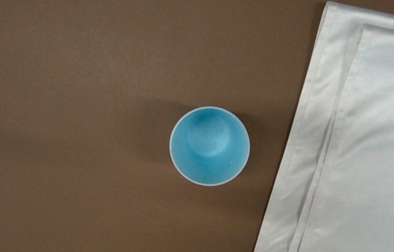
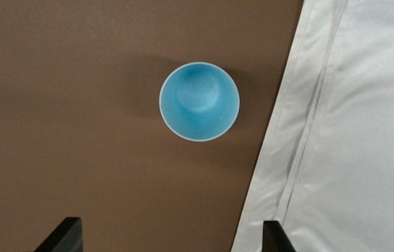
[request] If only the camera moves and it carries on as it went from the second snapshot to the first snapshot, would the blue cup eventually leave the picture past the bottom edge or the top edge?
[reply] The bottom edge
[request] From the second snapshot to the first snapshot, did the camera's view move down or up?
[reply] Up
